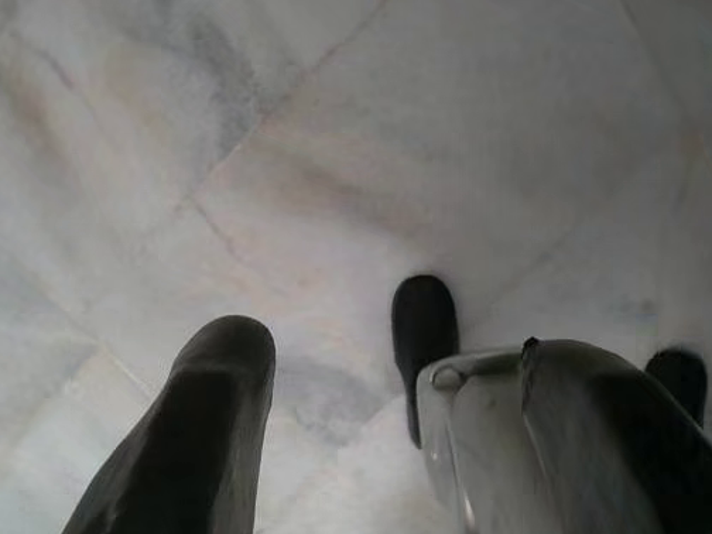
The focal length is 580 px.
<question>camera to the tiled floor at (314, 122) distance pls
I need it in centimeters.</question>
<answer>63.9</answer>
<question>Depth to point (122, 120), please. I need it in centimeters.</question>
<answer>64.6</answer>
<question>Camera distance of point (288, 187), in centimeters?</question>
<answer>64.1</answer>
